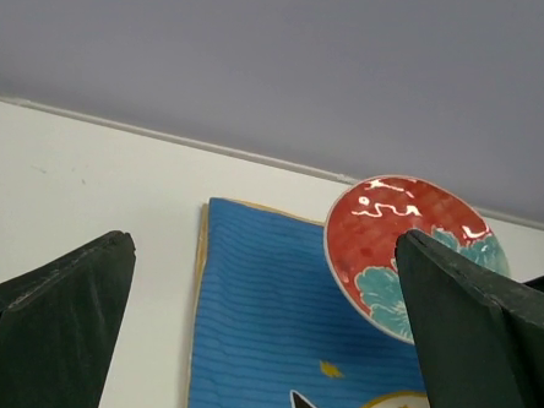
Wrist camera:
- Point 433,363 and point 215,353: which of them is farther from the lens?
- point 215,353
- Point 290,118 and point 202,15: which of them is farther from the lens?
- point 290,118
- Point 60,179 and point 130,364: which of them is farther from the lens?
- point 60,179
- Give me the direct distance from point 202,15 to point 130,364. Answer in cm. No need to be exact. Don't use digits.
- forty-seven centimetres
